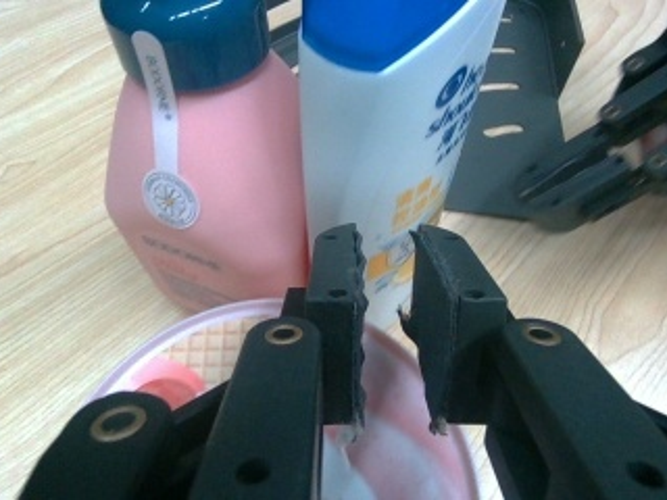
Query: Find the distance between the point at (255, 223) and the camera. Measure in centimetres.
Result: 12.9
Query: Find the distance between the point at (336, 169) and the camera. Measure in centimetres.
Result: 11.3
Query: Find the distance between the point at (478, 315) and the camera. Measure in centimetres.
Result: 7.5
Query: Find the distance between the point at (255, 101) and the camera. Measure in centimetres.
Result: 12.0
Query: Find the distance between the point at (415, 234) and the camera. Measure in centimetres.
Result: 10.6
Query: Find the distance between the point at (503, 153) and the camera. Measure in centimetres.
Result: 25.4
